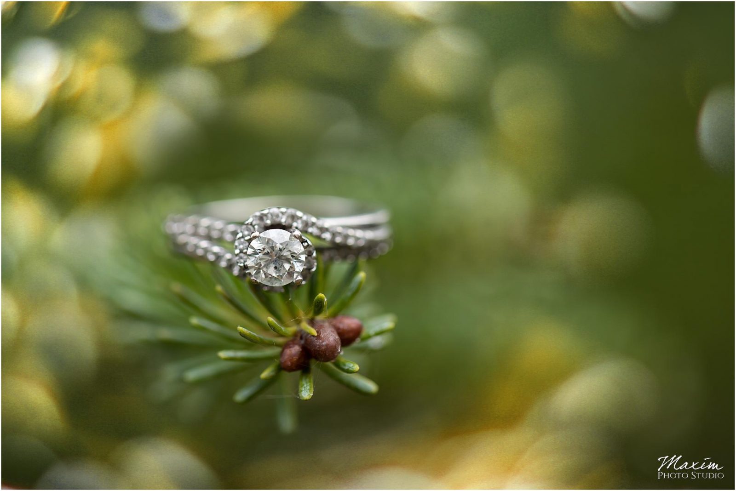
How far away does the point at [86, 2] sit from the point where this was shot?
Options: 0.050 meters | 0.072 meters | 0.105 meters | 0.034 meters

0.072 meters

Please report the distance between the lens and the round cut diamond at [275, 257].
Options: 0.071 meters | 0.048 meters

0.048 meters

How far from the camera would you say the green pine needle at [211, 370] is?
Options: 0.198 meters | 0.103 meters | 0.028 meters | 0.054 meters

0.054 meters

